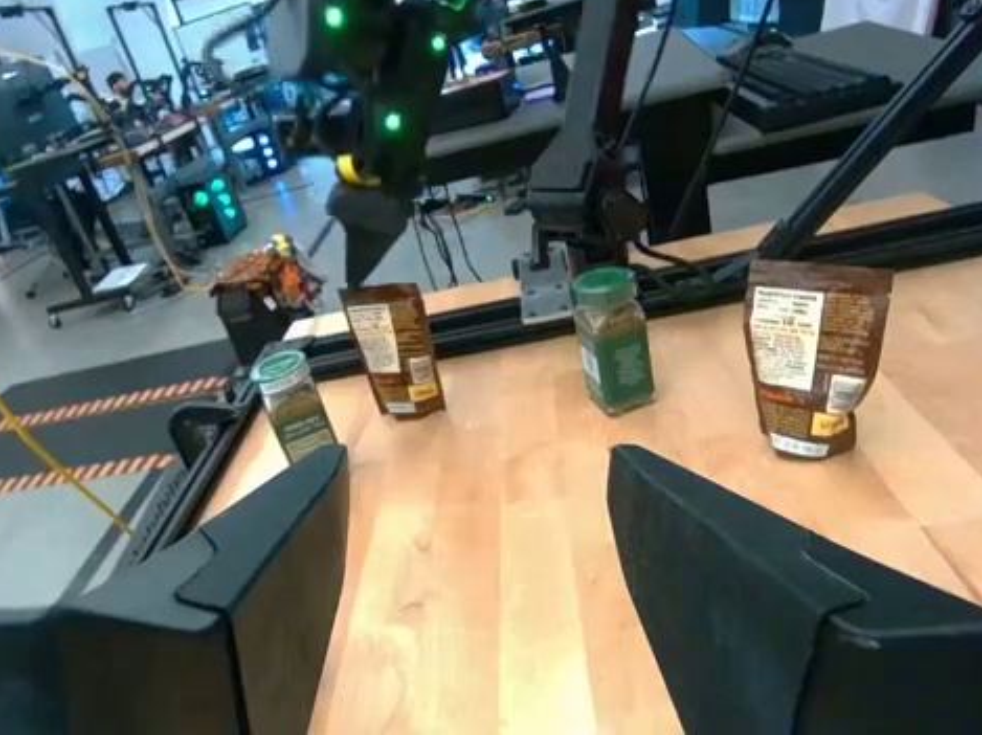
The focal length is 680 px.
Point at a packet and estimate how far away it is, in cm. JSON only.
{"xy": [817, 304], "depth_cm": 40.4}
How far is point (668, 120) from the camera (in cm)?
84.8
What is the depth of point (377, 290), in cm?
55.5
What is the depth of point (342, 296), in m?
0.568
